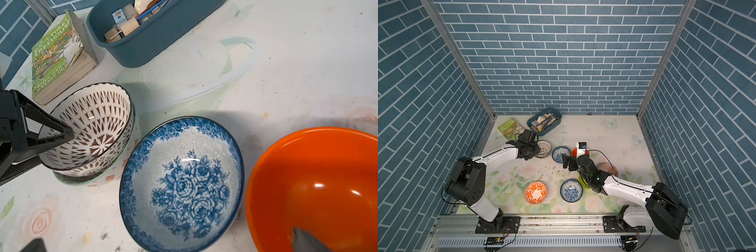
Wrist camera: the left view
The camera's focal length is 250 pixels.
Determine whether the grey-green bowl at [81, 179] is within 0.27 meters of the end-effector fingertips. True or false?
True
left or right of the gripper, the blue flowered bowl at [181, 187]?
right
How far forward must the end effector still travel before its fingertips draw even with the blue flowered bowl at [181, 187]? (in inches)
5.5
